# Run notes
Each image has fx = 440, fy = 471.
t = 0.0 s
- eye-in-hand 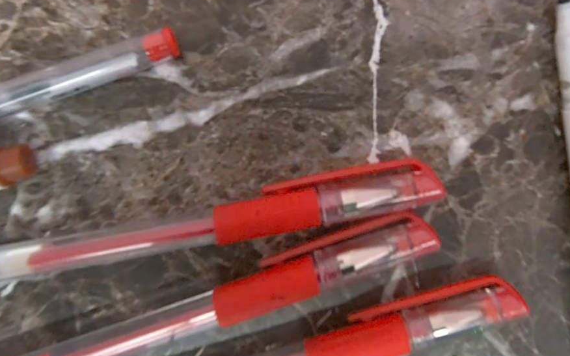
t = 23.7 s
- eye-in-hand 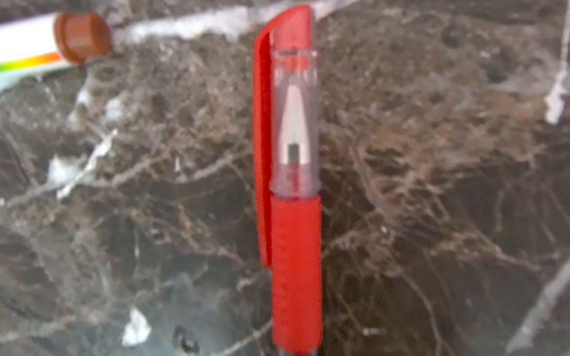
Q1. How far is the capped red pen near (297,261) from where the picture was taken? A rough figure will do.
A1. It's roughly 9 cm from the lens.

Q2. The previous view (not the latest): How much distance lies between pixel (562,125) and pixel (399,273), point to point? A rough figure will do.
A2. Somewhere around 7 cm.

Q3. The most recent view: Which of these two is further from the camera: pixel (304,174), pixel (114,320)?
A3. That would be pixel (114,320).

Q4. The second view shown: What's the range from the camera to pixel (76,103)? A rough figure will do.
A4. I'd say 10 cm.

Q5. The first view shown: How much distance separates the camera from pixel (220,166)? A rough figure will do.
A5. Estimated at 13 cm.

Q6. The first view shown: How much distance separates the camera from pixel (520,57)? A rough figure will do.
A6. 13 cm.

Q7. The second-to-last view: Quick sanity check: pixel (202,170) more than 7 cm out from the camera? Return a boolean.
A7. true

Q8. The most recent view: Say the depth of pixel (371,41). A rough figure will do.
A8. That's 9 cm.

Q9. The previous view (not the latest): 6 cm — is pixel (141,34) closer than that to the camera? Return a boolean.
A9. false

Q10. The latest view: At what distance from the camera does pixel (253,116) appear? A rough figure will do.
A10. 10 cm from the camera.

